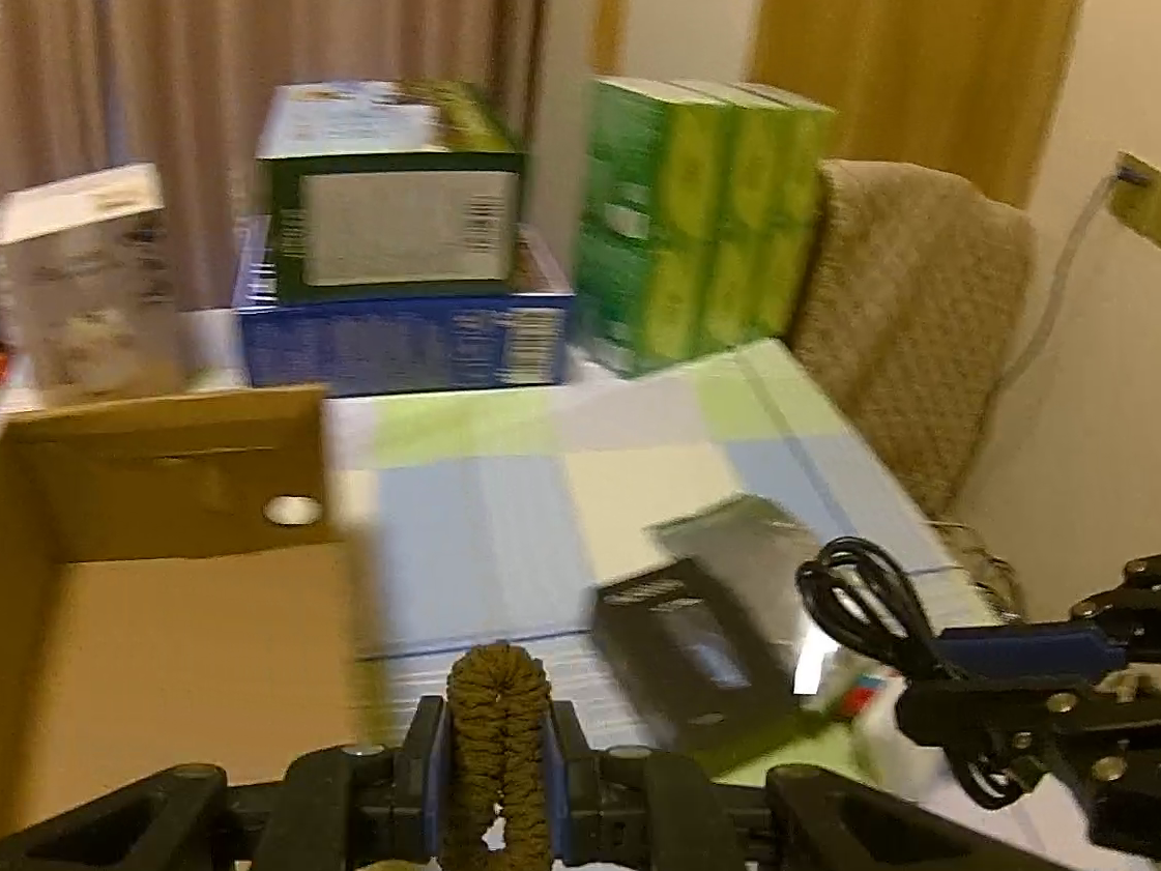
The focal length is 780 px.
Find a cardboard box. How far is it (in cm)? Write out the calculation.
Location: (356, 348)
Edge pixels: (236, 303), (571, 318)
Size in pixels = √((571 - 236)² + (318 - 303)²) = 335 px
Physical size ≈ 27.8 cm
Depth = focal length · physical size / size in pixels = 780 · 27.8 / 335 = 64.7 cm
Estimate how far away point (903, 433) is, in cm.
98.6
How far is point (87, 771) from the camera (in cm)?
37.6
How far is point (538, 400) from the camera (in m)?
0.665
